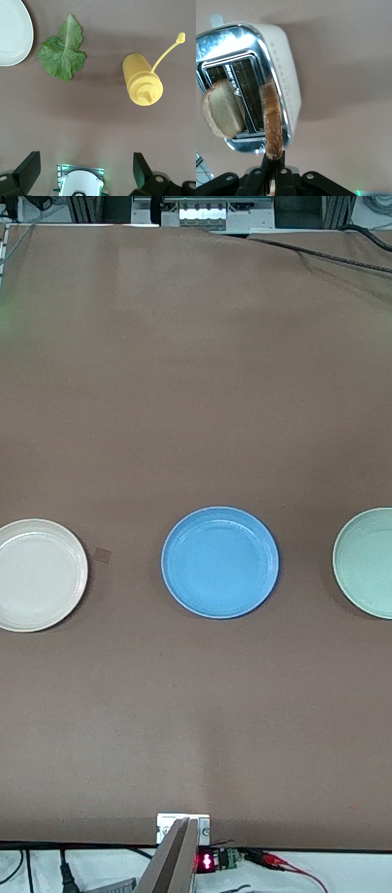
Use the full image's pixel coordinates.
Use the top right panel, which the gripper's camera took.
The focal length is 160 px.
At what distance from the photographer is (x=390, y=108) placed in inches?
16.90

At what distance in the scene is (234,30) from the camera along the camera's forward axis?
0.226 m

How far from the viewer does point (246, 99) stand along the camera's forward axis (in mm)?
278

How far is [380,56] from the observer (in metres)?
0.382

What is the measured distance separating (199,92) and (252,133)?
31.9 centimetres

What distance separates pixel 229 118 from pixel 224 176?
18.3 cm

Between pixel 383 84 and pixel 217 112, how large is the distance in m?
0.386

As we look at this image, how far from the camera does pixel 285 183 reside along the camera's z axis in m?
0.098

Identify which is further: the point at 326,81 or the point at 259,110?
the point at 326,81

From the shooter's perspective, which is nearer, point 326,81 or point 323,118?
point 326,81

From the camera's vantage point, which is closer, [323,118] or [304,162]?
[323,118]

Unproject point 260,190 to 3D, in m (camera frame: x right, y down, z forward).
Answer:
(-0.021, 0.059, 0.098)

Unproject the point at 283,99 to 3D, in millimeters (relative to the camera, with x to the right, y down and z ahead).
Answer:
(-19, 3, 270)

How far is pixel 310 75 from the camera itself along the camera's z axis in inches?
16.71

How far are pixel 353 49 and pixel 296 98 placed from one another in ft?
0.595

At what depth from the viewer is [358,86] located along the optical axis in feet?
1.372

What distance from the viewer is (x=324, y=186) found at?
9.9cm
